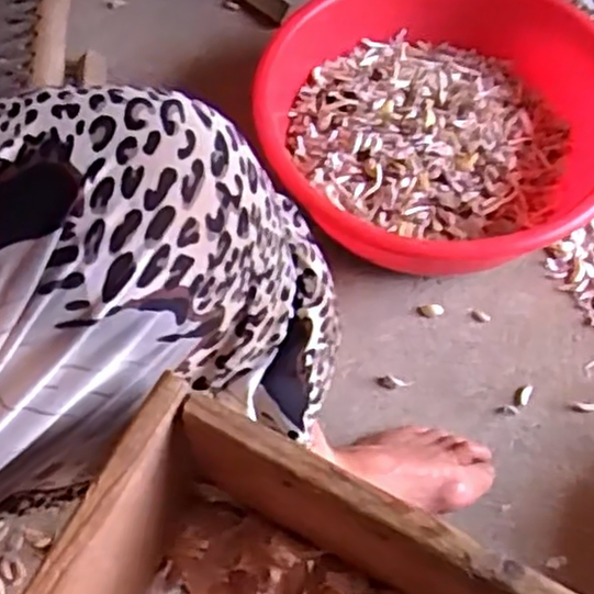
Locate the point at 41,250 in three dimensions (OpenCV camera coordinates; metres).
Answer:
(-0.084, -0.015, 0.254)

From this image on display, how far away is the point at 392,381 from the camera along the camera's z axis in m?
0.767

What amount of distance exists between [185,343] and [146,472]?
0.050m

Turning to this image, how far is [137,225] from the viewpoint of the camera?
26.1 cm

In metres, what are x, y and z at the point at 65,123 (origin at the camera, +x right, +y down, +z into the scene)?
(-0.080, -0.060, 0.267)

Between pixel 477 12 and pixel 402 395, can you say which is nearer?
pixel 402 395

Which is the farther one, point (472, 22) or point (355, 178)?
point (472, 22)

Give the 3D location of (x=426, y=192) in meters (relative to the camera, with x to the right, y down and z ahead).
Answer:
(0.135, -0.108, 0.817)

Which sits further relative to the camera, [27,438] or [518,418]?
[518,418]

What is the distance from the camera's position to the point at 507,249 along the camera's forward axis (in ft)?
2.331

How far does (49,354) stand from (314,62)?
2.273 feet

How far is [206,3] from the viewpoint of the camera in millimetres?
1099

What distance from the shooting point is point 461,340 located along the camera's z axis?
79.9 cm

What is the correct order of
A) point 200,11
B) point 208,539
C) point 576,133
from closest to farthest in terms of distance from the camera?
point 208,539, point 576,133, point 200,11

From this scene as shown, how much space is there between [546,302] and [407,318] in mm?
148

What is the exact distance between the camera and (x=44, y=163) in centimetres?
26.2

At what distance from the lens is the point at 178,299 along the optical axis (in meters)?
0.276

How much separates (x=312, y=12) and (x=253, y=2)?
0.208 meters

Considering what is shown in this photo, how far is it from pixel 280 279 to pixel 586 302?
578mm

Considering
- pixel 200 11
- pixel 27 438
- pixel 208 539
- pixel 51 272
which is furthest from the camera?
pixel 200 11

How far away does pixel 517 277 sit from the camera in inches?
33.21

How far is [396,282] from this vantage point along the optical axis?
83.4cm

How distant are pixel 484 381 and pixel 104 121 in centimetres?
58.4
